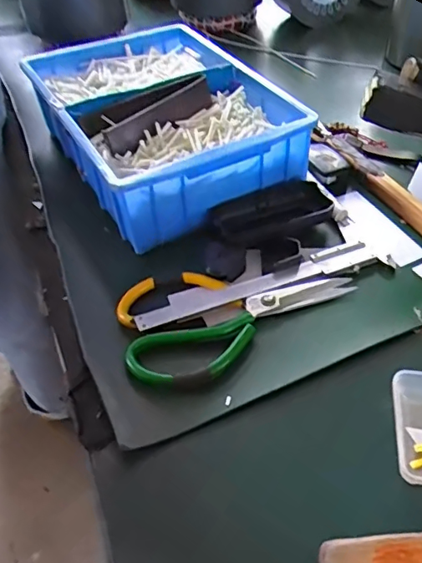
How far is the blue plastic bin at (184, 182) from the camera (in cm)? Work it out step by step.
Edges: (102, 206), (313, 110)
Actual size ≈ 25.0 cm
Size in the image = √((313 - 102)² + (206 - 110)²) = 232 px
Focal length ≈ 520 px
Depth = focal length · actual size / size in the image = 520 · 25.0 / 232 = 56.0 cm
